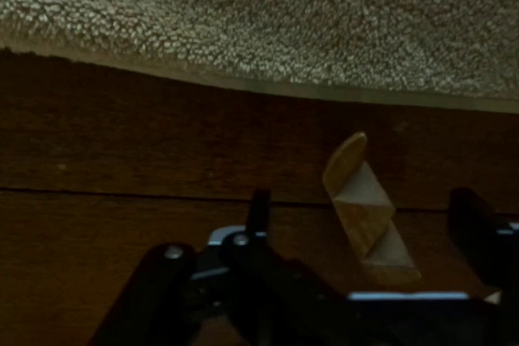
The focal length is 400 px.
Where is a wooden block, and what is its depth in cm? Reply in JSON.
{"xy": [365, 222], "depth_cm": 18.2}
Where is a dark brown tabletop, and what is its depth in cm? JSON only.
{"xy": [76, 134], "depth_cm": 16.5}
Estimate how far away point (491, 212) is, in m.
0.137
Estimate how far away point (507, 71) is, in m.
0.170
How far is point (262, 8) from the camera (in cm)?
15.5
